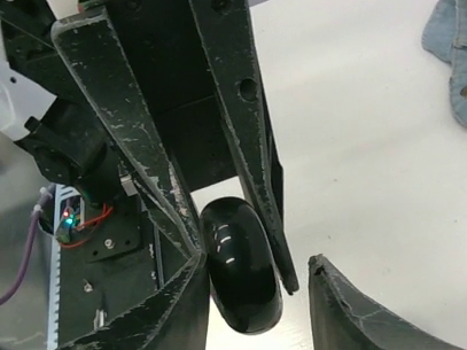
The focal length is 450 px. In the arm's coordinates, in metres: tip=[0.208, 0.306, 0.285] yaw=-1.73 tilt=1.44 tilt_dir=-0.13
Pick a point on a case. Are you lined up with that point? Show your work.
Case: pixel (241, 270)
Spot straight below the gripper: (260, 264)
Offset right in the picture ≈ -0.006 m
Offset up in the picture ≈ -0.003 m
Picture right, in the arm's axes = (cos(yaw), sin(yaw)) = (cos(-1.73), sin(-1.73)) = (-0.159, -0.987)
Picture up, in the arm's axes = (-sin(yaw), cos(yaw)) = (0.987, -0.159)
Move = offset right × picture right + offset up × picture up = -0.006 × (-0.159, -0.987) + (-0.003) × (0.987, -0.159) = (-0.002, 0.006) m
New position = tip + move = (0.208, 0.306) + (-0.002, 0.006) = (0.206, 0.312) m
Length of the move = √((-0.002)² + 0.006²) = 0.006 m
Lined up (within 0.02 m)? 0.006 < 0.02, so yes
